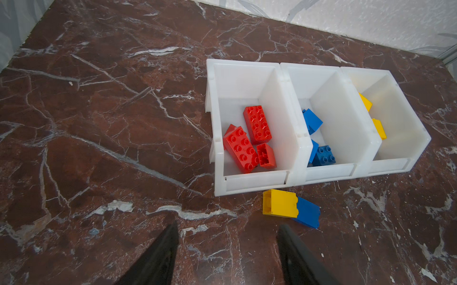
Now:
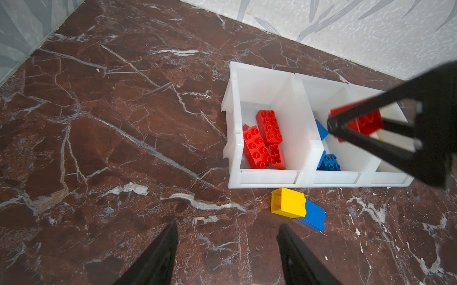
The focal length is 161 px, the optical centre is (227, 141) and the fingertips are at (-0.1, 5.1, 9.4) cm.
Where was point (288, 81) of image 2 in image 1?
[273, 73]
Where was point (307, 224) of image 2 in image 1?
[301, 223]
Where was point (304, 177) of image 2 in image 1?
[295, 176]
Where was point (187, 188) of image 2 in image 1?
[173, 199]
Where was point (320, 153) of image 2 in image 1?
[309, 150]
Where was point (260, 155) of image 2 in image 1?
[248, 157]
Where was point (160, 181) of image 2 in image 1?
[145, 195]
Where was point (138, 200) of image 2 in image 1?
[123, 217]
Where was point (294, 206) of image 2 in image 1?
[285, 208]
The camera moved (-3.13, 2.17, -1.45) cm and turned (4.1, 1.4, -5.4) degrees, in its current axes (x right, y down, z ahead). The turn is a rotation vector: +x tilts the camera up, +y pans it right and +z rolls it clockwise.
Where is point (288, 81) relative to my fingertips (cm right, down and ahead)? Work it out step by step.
In image 1: (273, 73)
Lens distortion: small
With the camera's turn undone = (273, 73) rotated by (-4.1, -1.4, 5.4) degrees = (273, 91)
Shift in x = 273 − 288 = -15 px
Pixels from centre = 273 − 227 = 46 px
Depth = (focal length × move right − pixels from centre × move ahead) ÷ shift = (161 × (-3.13) − 46 × (-1.45)) ÷ (-15) = (-503.93 − (-66.7)) ÷ (-15) = -437.23 ÷ (-15) = 29.1 cm
Right of the camera ≈ 11.0 cm
Down from the camera ≈ -10.1 cm
From the fingertips = (right, down, depth) − fingertips = (11.0, -10.1, 29.1) − (-0.1, 5.1, 9.4) = (11.1, -15.2, 19.7) cm
If I closed now, would that point be between the fingertips? no
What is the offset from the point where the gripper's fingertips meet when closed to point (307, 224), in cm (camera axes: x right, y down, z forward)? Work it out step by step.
In image 1: (301, 223)
Lens distortion: small
With the camera's turn undone = (301, 223) rotated by (-4.1, -1.4, 5.4) degrees = (290, 244)
Shift in y = 244 − 224 = 20 px
Pixels from centre = 244 − 141 = 103 px
Depth = (focal length × move down − pixels from centre × move ahead) ÷ shift = (161 × 2.17 − 103 × (-1.45)) ÷ 20 = (349.37 − (-149.35)) ÷ 20 = 498.72 ÷ 20 = 24.9 cm
Right of the camera ≈ 12.4 cm
Down from the camera ≈ 12.0 cm
From the fingertips = (right, down, depth) − fingertips = (12.4, 12.0, 24.9) − (-0.1, 5.1, 9.4) = (12.5, 6.9, 15.5) cm
If I closed now, would that point be between the fingertips? no
